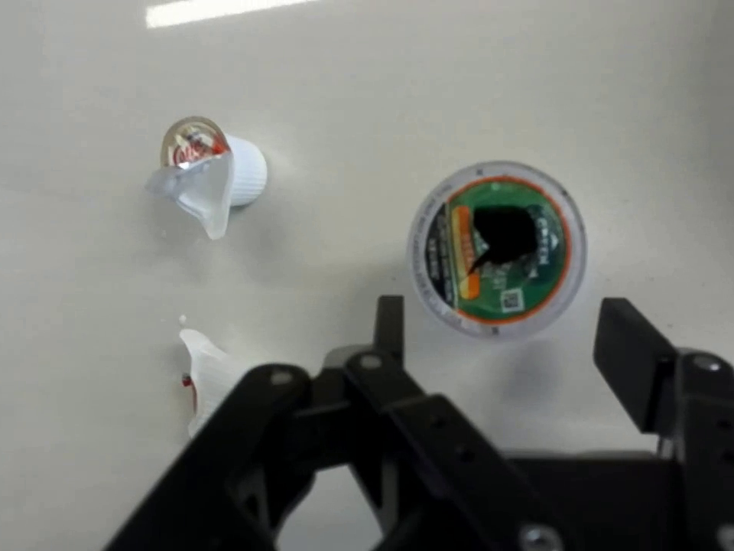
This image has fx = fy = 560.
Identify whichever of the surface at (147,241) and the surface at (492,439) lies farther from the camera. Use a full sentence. Given the surface at (147,241) and the surface at (492,439), the farther one from the lens is the surface at (147,241).
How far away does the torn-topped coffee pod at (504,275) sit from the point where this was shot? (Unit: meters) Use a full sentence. From where the picture was taken, the torn-topped coffee pod at (504,275) is about 0.15 metres away.
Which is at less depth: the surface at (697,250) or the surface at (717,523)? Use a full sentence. For the surface at (697,250) versus the surface at (717,523), closer to the camera is the surface at (717,523).
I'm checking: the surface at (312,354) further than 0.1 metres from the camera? yes
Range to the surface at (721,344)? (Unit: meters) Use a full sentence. The distance between the lens and the surface at (721,344) is 0.17 metres.
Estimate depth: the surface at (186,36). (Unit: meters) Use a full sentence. The surface at (186,36) lies at roughly 0.25 metres from the camera.
